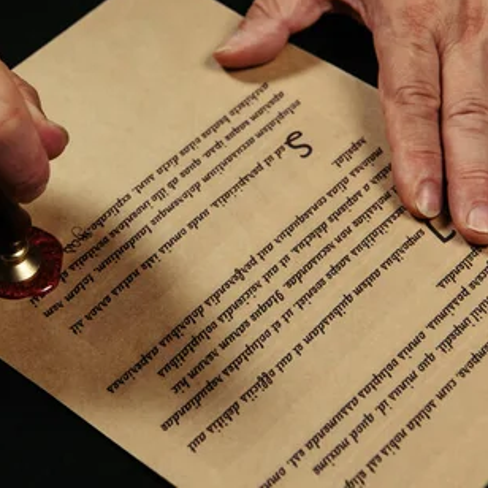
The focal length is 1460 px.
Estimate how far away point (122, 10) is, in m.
0.629
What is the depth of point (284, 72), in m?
0.606
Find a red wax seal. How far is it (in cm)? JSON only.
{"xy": [40, 278], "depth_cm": 53.9}
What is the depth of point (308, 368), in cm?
51.0
